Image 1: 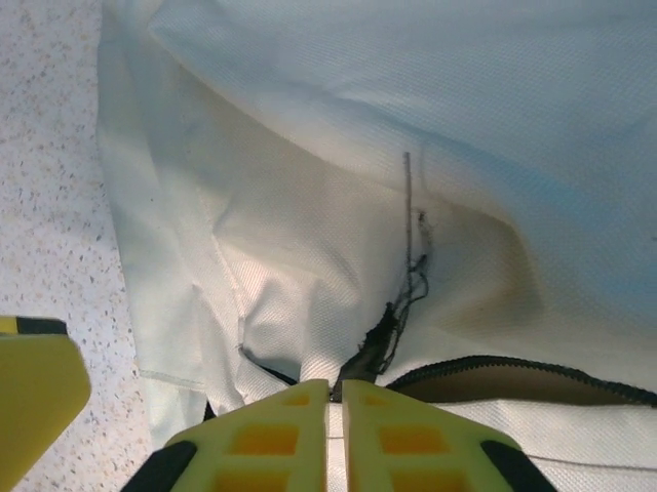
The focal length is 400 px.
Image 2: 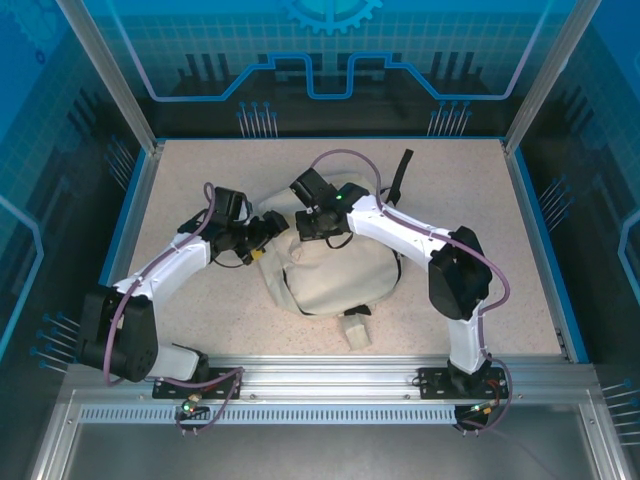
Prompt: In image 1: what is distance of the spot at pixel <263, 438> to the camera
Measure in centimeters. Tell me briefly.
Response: Maybe 7.2 cm.

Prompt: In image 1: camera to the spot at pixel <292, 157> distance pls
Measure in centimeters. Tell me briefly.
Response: Maybe 13.0 cm.

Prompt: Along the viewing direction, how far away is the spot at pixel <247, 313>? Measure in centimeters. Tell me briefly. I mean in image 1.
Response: 15.8 cm, roughly.

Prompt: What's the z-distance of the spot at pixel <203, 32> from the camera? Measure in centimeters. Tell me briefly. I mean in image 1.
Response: Approximately 13.9 cm.

